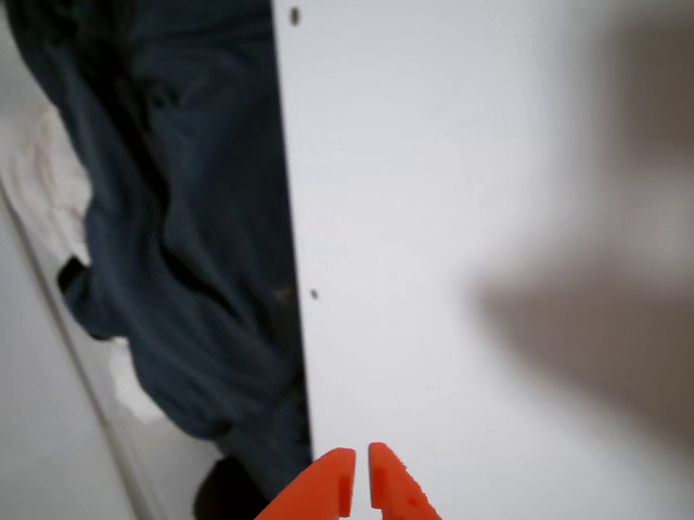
Can you estimate how far point [170, 39] is from point [675, 99]?
1. 36.0 centimetres 2. 21.5 centimetres
1.
How far is point [564, 293] from where the picture was taken?
1. 9.2 centimetres 2. 13.5 centimetres 3. 4.3 centimetres 4. 6.3 centimetres
2.
At what distance from the camera does point [116, 418] appear?
1. 71.0 centimetres 2. 136.0 centimetres
2.
Quick one: depth of point [675, 99]?
1. 13.9 centimetres 2. 9.7 centimetres
2.
How far is point [112, 325] to point [33, 147]?
1. 53.7 centimetres 2. 84.9 centimetres 3. 212.9 centimetres 4. 134.5 centimetres
1.
